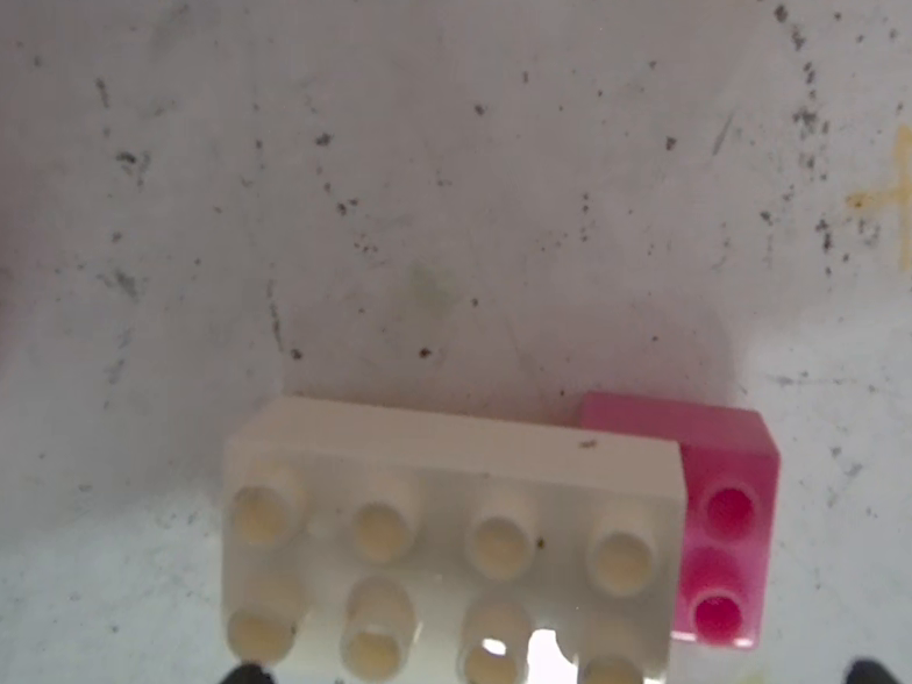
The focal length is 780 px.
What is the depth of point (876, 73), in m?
0.15
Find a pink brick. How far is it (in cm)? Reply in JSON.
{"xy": [728, 450], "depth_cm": 12.1}
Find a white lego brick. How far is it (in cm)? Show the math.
Location: (449, 553)
Edges: (224, 526), (676, 582)
Apparent size = √((676 − 224)² + (582 − 526)²) = 455 px
Actual size ≈ 6.1 cm
Depth = focal length × actual size ÷ apparent size = 780 × 6.1 ÷ 455 = 10.5 cm
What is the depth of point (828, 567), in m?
0.16
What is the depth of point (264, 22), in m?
0.12
